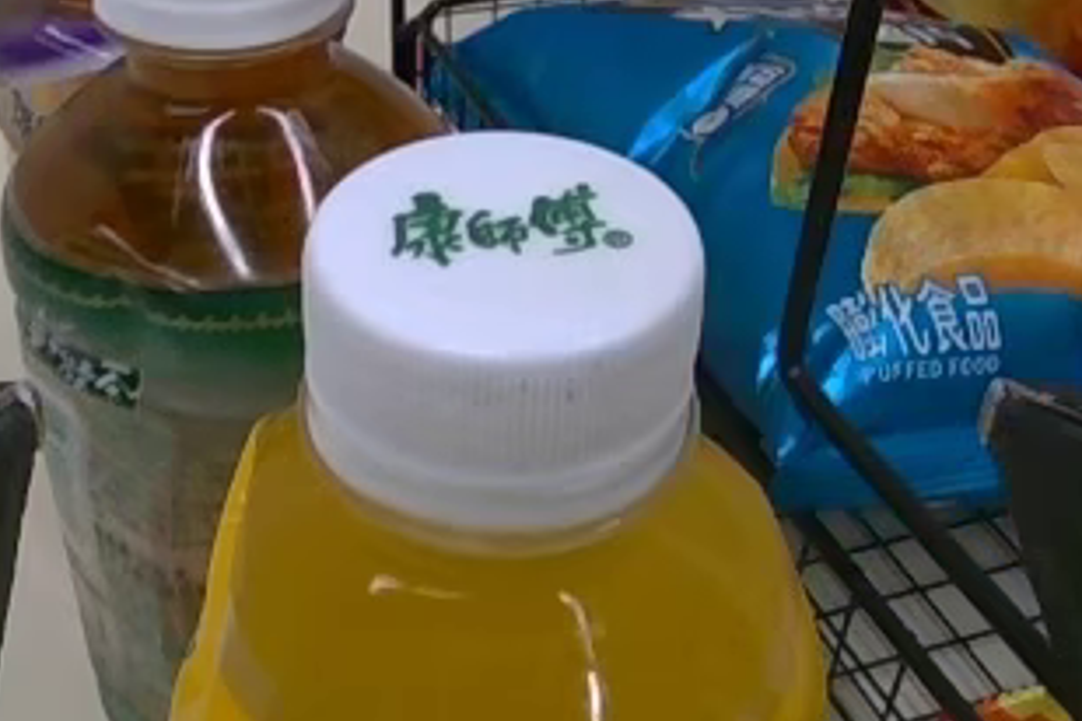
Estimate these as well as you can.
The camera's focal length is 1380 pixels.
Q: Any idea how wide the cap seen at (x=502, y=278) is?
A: Approx. 29 mm.
